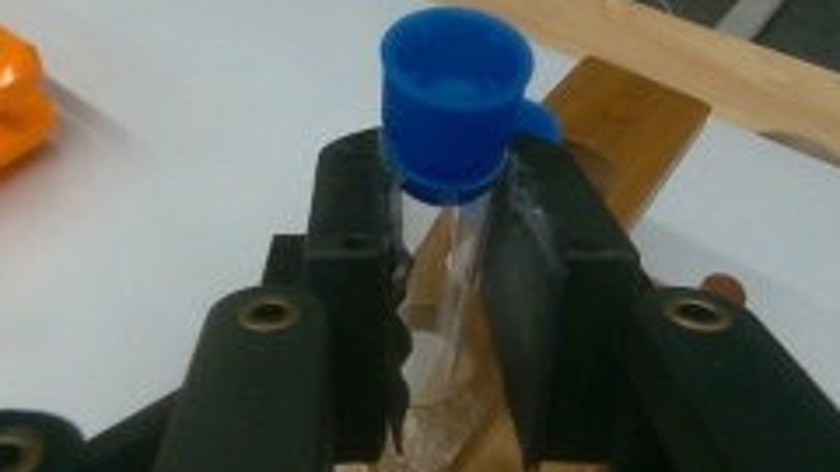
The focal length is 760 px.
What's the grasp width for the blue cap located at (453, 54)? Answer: 1.5 centimeters
